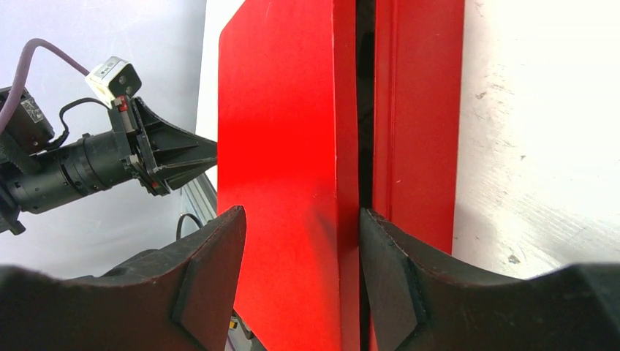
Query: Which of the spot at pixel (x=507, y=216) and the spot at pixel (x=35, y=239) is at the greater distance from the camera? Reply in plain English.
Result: The spot at pixel (x=35, y=239) is the farther one.
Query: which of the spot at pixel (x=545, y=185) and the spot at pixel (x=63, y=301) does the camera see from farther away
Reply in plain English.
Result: The spot at pixel (x=545, y=185) is farther.
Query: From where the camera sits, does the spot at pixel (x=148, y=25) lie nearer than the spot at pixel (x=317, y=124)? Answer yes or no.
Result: No.
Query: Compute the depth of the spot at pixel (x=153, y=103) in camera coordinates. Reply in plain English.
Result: I'd say 0.582 metres.
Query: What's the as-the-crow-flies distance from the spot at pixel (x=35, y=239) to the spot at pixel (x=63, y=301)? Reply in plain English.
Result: I'd say 0.744 metres.
